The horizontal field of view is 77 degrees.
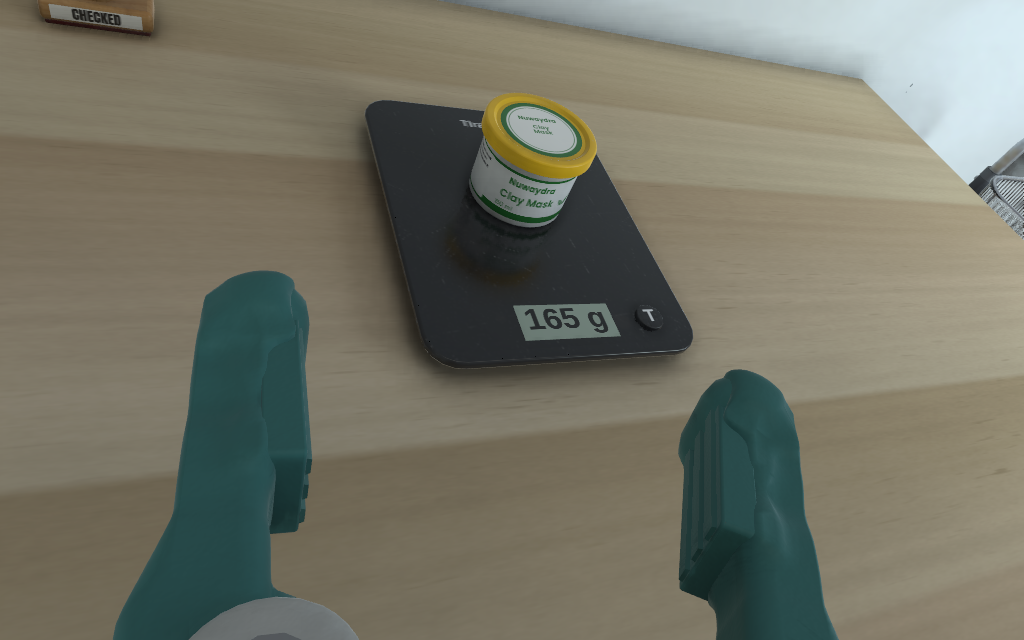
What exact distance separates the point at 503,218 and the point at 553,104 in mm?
78

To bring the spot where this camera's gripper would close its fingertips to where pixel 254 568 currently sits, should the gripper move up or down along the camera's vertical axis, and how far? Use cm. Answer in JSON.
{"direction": "down", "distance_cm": 1.7}

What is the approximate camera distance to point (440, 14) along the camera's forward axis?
0.58 meters

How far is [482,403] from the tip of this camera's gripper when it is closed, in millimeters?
210

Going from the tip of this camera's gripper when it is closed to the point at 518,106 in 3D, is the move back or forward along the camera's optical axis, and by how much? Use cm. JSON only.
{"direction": "forward", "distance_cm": 26.6}

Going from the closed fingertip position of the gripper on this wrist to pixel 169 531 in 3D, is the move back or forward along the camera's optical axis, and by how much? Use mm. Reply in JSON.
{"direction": "back", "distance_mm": 53}

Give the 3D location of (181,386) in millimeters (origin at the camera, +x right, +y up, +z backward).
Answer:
(-145, -29, -284)

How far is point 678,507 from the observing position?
328mm

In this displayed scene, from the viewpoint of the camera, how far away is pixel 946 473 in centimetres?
40.9

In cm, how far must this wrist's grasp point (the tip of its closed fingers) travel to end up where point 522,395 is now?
22.0

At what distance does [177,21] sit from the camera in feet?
1.48

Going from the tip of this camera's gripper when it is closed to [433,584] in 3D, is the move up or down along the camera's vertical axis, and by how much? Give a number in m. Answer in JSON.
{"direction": "down", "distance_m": 0.100}

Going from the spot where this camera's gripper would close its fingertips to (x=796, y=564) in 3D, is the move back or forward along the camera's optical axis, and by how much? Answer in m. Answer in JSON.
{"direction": "back", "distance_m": 0.034}

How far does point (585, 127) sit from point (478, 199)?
0.08 meters

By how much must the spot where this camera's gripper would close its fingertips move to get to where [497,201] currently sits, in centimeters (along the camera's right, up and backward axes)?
(-0.8, 8.0, -26.5)

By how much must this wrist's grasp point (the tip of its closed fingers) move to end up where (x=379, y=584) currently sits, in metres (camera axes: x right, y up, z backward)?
(-0.052, -0.097, -0.136)

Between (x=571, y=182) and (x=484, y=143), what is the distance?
0.185 ft

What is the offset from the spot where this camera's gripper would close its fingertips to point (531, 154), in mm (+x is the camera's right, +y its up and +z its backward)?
(12, 101, -235)

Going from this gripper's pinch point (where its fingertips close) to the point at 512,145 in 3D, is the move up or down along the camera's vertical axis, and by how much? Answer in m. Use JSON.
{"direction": "up", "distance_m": 0.106}

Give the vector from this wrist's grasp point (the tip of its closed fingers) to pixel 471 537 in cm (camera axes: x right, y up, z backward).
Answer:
(-1.7, -8.6, -16.0)
